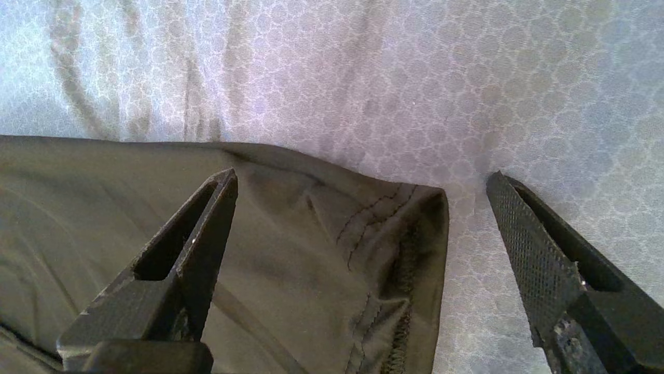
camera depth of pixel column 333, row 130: 14.5 cm
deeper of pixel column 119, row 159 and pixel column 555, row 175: pixel column 119, row 159
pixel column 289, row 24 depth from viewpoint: 14.2 cm
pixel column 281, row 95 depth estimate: 15.0 cm
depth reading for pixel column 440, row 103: 12.8 cm
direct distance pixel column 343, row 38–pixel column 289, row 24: 2.5 cm
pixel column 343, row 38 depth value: 13.6 cm
